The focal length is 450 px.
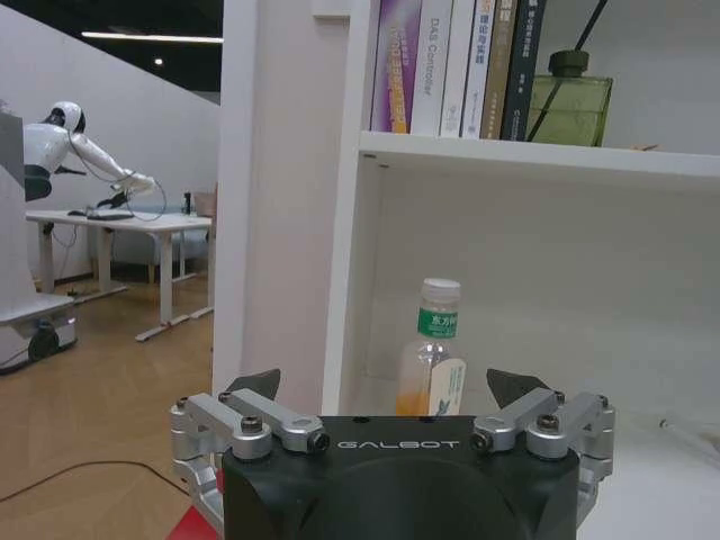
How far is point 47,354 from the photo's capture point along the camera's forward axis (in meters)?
2.42

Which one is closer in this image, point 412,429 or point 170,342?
point 412,429

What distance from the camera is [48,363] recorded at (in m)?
2.38

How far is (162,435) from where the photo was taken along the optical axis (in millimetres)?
1801

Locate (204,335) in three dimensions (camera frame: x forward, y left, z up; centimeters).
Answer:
(298.8, 105.8, -40.9)

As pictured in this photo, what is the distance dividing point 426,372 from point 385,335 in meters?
0.25

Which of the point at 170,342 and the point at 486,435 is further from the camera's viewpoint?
the point at 170,342

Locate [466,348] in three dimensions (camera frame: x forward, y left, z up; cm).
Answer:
(67.8, -16.2, -11.2)

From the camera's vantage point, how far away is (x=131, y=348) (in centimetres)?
268.2

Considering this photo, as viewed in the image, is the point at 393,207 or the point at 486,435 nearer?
the point at 486,435

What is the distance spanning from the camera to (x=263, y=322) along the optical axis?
29.22 inches

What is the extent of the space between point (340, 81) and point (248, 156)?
18.1 cm

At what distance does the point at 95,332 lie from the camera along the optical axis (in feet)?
9.48

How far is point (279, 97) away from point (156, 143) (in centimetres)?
472.4

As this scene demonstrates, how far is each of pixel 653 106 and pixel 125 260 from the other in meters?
4.57

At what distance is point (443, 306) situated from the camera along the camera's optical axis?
45.4cm

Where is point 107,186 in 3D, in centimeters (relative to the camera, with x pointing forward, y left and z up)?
(413.8, 238.1, 83.9)

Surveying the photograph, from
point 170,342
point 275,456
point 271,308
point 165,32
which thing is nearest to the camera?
point 275,456

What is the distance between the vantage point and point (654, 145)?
23.43 inches

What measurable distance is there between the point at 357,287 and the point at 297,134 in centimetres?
29.6

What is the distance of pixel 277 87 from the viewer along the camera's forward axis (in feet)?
2.20

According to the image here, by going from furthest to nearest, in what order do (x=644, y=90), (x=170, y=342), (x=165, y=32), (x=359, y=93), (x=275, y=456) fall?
(x=165, y=32) → (x=170, y=342) → (x=644, y=90) → (x=359, y=93) → (x=275, y=456)

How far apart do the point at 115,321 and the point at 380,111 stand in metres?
3.24
